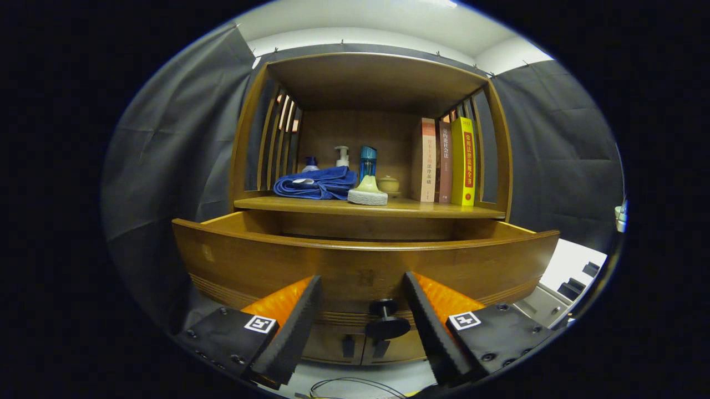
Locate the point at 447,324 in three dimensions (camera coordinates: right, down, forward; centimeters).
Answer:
(4.6, 7.0, 6.6)

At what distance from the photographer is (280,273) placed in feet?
0.504

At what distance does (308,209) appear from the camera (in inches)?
11.65

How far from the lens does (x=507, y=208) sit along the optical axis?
288mm

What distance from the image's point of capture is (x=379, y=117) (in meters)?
0.635

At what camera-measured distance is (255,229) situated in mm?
338

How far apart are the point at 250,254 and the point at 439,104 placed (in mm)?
706

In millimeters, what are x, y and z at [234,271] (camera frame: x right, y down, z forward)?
(-140, 83, 155)

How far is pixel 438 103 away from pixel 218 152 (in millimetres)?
1096

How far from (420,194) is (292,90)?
0.556 meters

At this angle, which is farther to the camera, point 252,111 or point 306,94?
point 306,94

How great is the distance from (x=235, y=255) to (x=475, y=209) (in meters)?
0.439

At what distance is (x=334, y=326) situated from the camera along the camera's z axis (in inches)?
6.16

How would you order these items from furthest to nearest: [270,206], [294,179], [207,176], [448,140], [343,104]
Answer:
1. [207,176]
2. [343,104]
3. [448,140]
4. [294,179]
5. [270,206]

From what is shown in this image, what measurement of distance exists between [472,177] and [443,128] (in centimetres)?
19.7

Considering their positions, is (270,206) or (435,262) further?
(270,206)

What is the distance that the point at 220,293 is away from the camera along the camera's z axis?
15.9 centimetres

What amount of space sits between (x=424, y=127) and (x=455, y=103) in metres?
0.200

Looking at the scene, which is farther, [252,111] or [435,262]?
[252,111]

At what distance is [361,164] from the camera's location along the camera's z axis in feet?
1.965

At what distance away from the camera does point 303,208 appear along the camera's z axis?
0.296 metres

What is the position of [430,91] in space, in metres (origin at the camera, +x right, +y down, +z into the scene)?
(0.221, -0.414, 0.422)

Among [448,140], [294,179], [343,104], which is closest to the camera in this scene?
[294,179]
